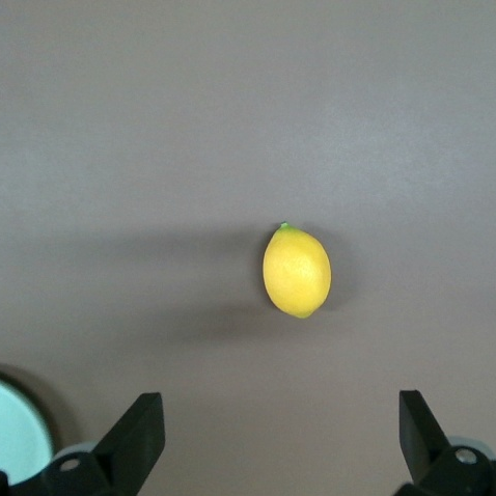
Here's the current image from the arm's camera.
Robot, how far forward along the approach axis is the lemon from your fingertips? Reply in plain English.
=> 20.1 centimeters or so.
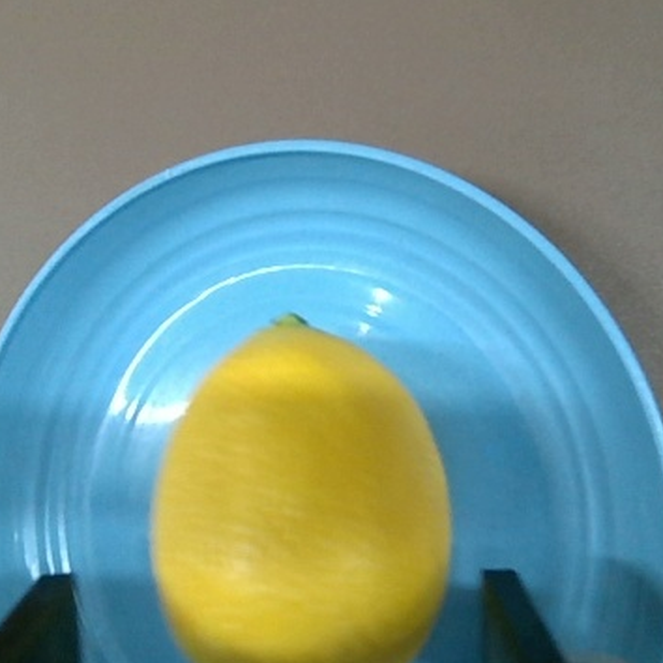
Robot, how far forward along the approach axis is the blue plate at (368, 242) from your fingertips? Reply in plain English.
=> 3.3 centimeters or so.
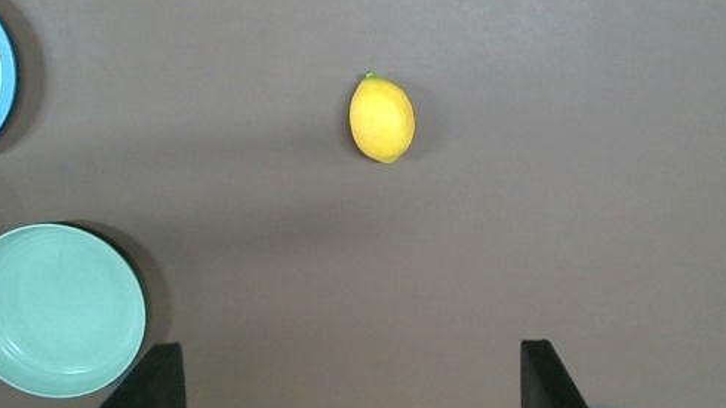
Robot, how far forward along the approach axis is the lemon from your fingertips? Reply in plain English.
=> 40.0 centimeters or so.
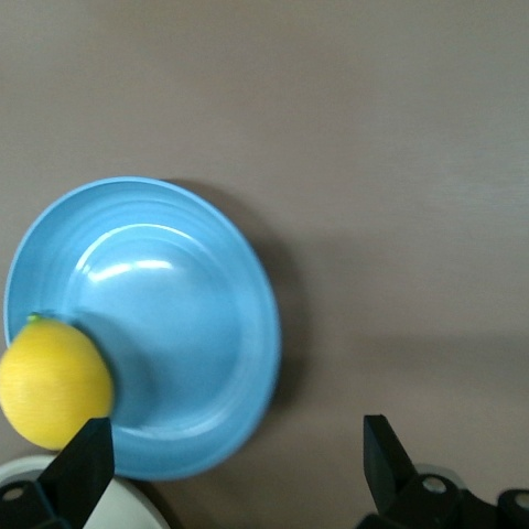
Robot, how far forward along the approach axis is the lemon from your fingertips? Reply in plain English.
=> 9.5 centimeters or so.
